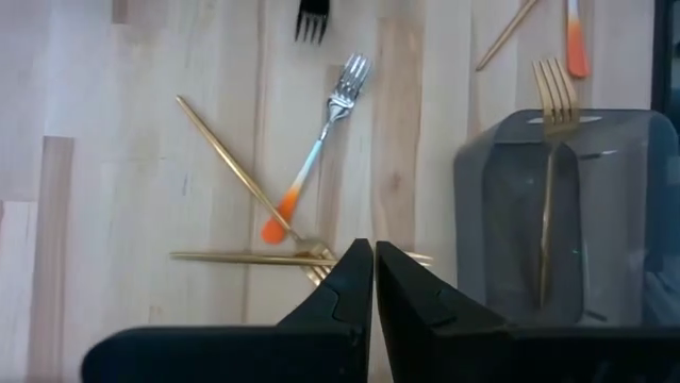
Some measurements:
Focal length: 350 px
(1) Estimate depth: pixel (x=137, y=245).
Solution: Approximately 10.9 inches
(2) How much extra distance from the camera does pixel (x=128, y=193) have compared with pixel (x=309, y=363)?
Solution: Approximately 9.6 inches
(3) Please report the distance between the lens and the orange-handled fork at (x=317, y=149).
Solution: Approximately 11.5 inches
(4) What depth would a depth sensor at the camera report for pixel (x=371, y=53)?
Solution: Approximately 11.9 inches
(5) Is pixel (x=32, y=188) further away from the camera than pixel (x=438, y=302)? Return a boolean.
Solution: True
(6) Not the pixel distance, the real one: how far is the orange-handled fork at (x=317, y=149) from pixel (x=371, y=53)?
Solution: Approximately 3.8 inches
